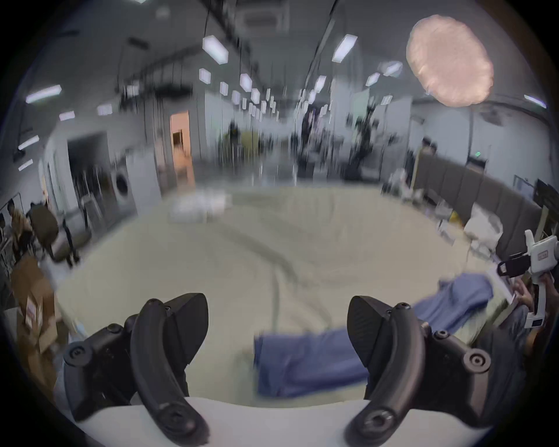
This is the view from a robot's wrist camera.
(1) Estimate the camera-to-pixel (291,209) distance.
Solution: 75.5 cm
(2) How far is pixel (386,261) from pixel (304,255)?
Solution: 25.4 cm
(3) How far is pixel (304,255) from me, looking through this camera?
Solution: 46.6 cm
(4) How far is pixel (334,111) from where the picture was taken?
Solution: 481.8 cm
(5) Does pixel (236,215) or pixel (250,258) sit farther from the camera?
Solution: pixel (236,215)
